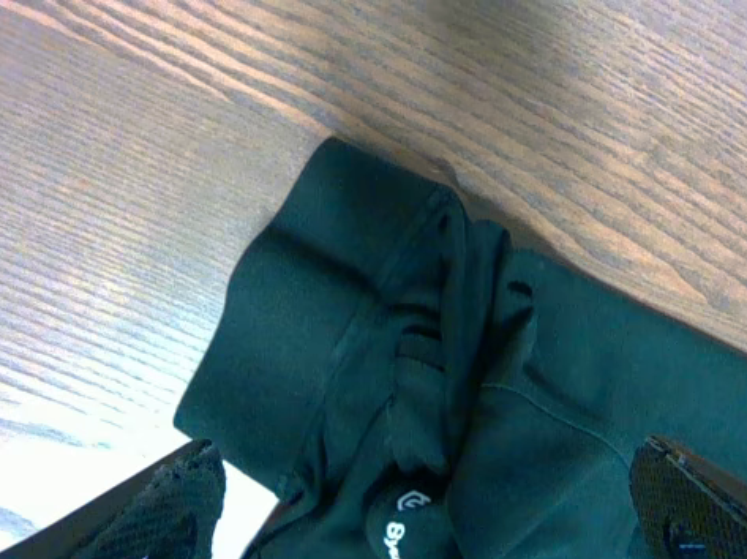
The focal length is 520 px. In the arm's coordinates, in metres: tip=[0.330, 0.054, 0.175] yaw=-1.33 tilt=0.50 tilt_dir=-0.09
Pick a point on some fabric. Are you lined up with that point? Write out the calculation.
Fabric: at (428, 368)
Where the gripper would land: (368, 356)
Error right in the image ≈ 0.030 m
Error up in the image ≈ -0.005 m
Image right, in the arm's axes = (cos(yaw), sin(yaw)) = (cos(-1.33), sin(-1.33)) = (0.238, -0.971)
Image up, in the arm's axes = (-sin(yaw), cos(yaw)) = (0.971, 0.238)
Move = error right · image right + error up · image up = 0.030 · (0.238, -0.971) + (-0.005) · (0.971, 0.238) = (0.002, -0.030) m
Goal = tip + move = (0.330, 0.054) + (0.002, -0.030) = (0.332, 0.024) m
Length of the move = √(0.002² + (-0.030)²) = 0.030 m
Lined up (within 0.02 m)? 0.030 ≥ 0.02, so no
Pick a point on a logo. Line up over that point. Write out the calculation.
Logo: at (414, 499)
Where the gripper would land: (368, 356)
Error right in the image ≈ 0.023 m
Error up in the image ≈ -0.073 m
Image right, in the arm's axes = (cos(yaw), sin(yaw)) = (cos(-1.33), sin(-1.33)) = (0.238, -0.971)
Image up, in the arm's axes = (-sin(yaw), cos(yaw)) = (0.971, 0.238)
Move = error right · image right + error up · image up = 0.023 · (0.238, -0.971) + (-0.073) · (0.971, 0.238) = (-0.065, -0.040) m
Goal = tip + move = (0.330, 0.054) + (-0.065, -0.040) = (0.265, 0.014) m
Length of the move = √((-0.065)² + (-0.040)²) = 0.076 m
Lined up to begin with (within 0.02 m)? 0.076 ≥ 0.02, so no
